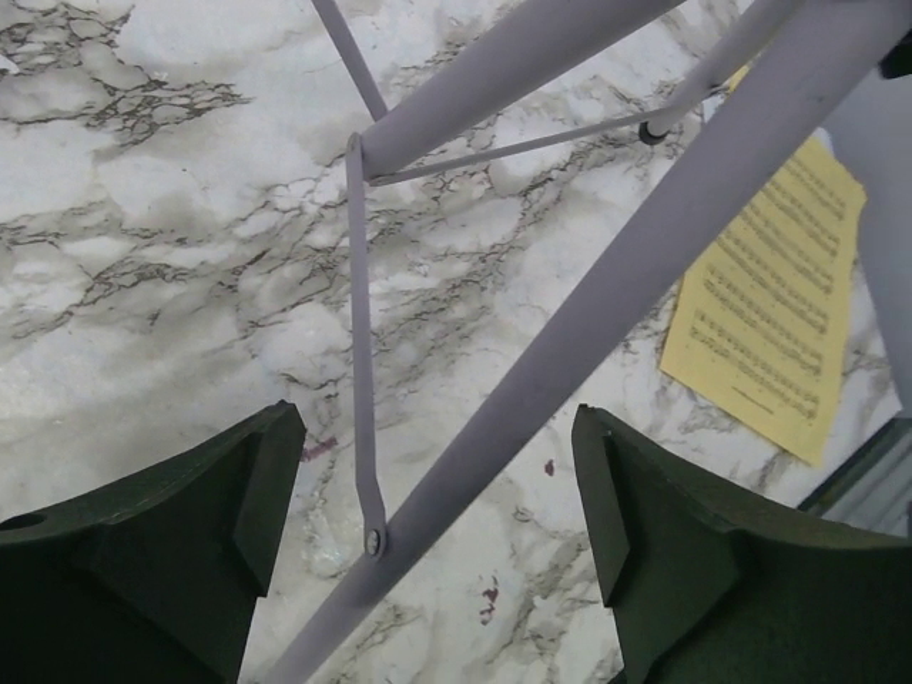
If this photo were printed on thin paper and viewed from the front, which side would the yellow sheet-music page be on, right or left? Right
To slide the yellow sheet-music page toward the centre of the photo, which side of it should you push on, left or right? Right
